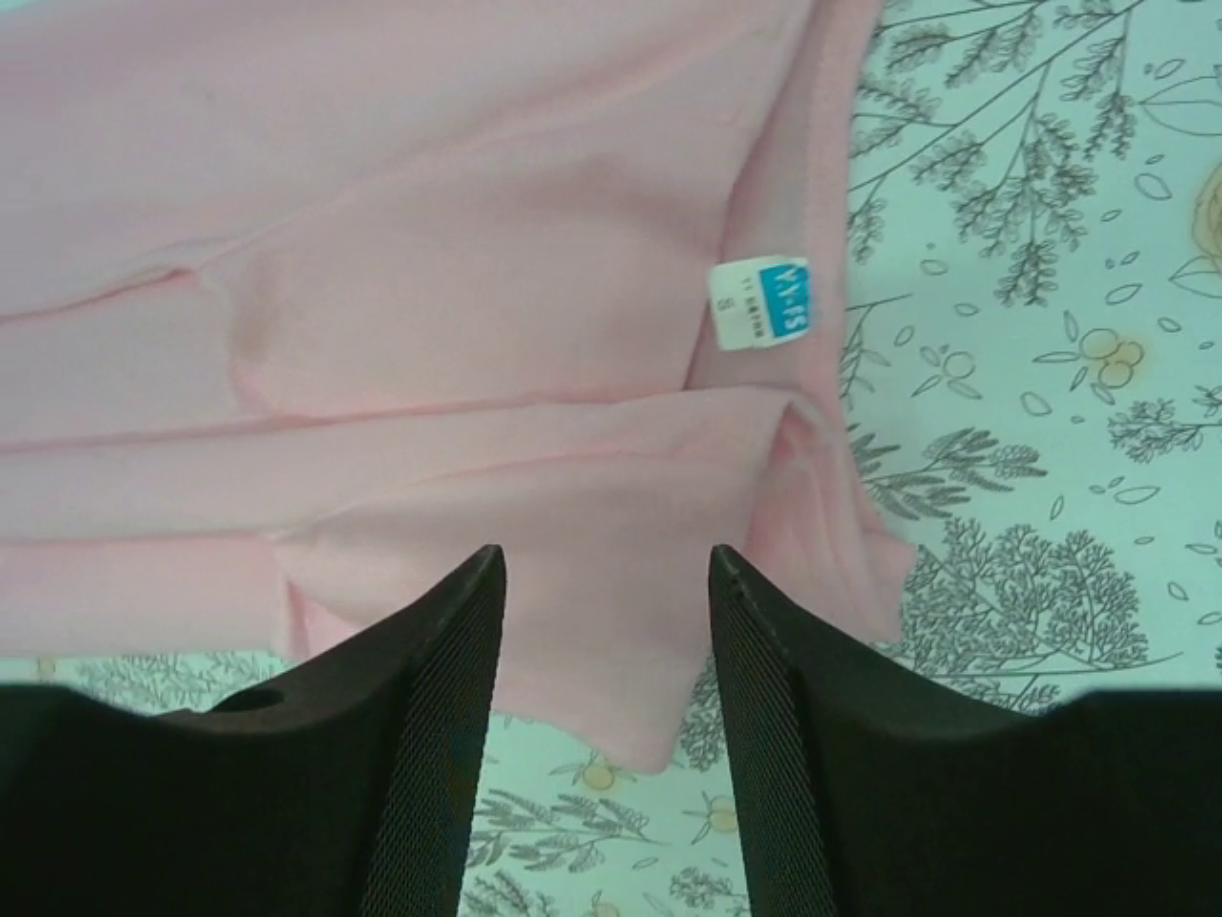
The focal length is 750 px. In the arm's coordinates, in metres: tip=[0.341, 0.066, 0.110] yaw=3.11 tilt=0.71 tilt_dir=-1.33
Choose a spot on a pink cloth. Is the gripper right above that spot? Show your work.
Pink cloth: pixel (354, 314)
Where the gripper would land: (665, 485)
Gap right in the picture ≈ -0.113 m
Gap up in the picture ≈ 0.049 m
Picture right, in the arm's axes = (cos(yaw), sin(yaw)) = (cos(3.11), sin(3.11)) = (-1.000, 0.032)
Picture up, in the arm's axes = (-sin(yaw), cos(yaw)) = (-0.032, -1.000)
Move = gap right × picture right + gap up × picture up = -0.113 × (-1.000, 0.032) + 0.049 × (-0.032, -1.000) = (0.111, -0.053) m
New position = tip + move = (0.341, 0.066) + (0.111, -0.053) = (0.452, 0.013) m
Distance to move = √(0.111² + (-0.053)²) = 0.123 m
Lined up (within 0.02 m)? 0.123 ≥ 0.02, so no
